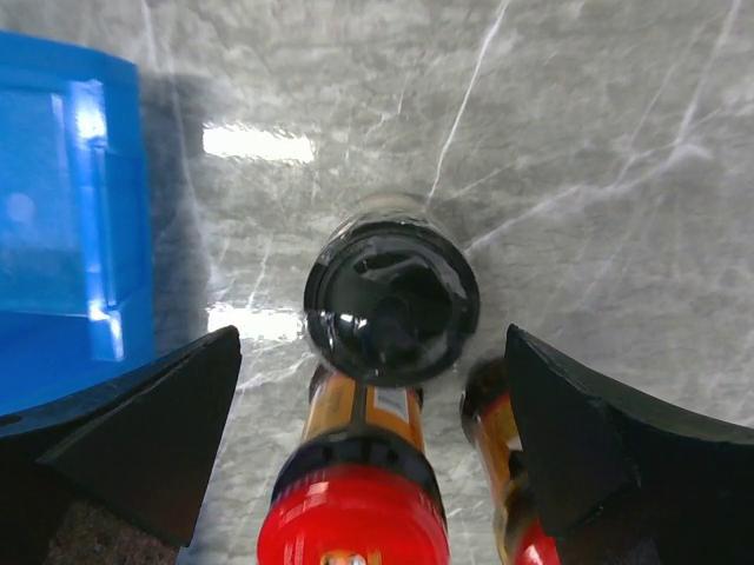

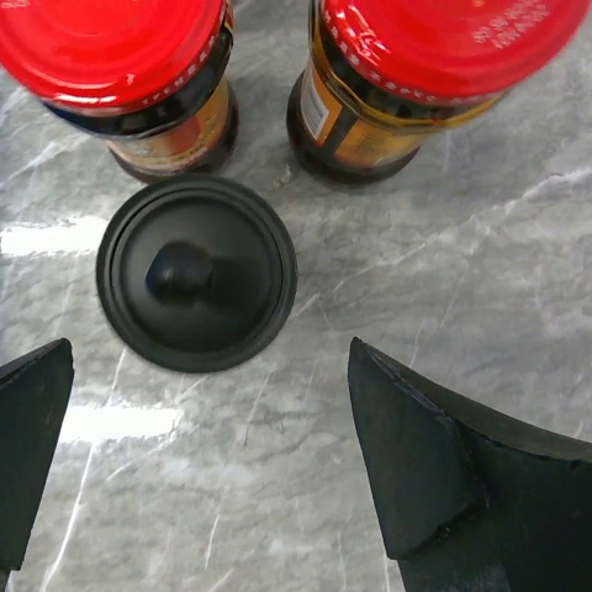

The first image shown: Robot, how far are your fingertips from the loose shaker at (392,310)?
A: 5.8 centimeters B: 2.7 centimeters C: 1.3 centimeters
C
